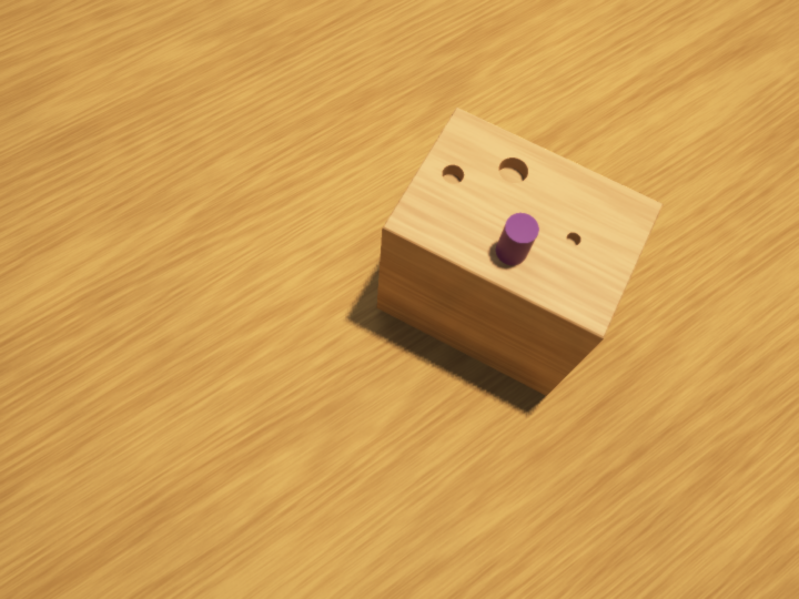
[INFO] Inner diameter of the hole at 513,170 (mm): 10 millimeters
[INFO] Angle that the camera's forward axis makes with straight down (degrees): 22 deg
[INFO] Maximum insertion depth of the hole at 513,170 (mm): 6 millimeters
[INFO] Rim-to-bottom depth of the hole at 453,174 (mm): 6 millimeters
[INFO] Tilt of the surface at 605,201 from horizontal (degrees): 0 deg
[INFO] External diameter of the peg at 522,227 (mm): 10 millimeters
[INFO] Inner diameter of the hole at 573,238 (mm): 5 millimeters
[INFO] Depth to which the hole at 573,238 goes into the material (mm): 4 millimeters
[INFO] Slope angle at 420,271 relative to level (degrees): 90 deg
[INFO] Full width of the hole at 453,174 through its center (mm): 8 millimeters
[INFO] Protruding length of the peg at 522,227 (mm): 16 millimeters
